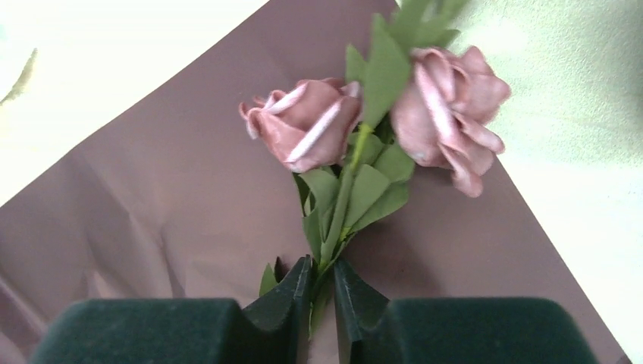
Of the two, the surface at (x=430, y=112) and the surface at (x=75, y=168), which is closest to the camera?
Options: the surface at (x=430, y=112) | the surface at (x=75, y=168)
the surface at (x=430, y=112)
In terms of distance from the camera, does the surface at (x=171, y=294) exceed the surface at (x=334, y=37)?
Options: No | Yes
Yes
Determine whether the surface at (x=575, y=174) or the surface at (x=137, y=39) is closer to the camera.
Options: the surface at (x=575, y=174) | the surface at (x=137, y=39)
the surface at (x=575, y=174)
In the actual world, the surface at (x=124, y=102) is how far from the surface at (x=137, y=39)?
Options: 49 mm | 35 mm
35 mm
Distance of the surface at (x=124, y=102) from the lens?
Options: 105 mm | 179 mm
179 mm
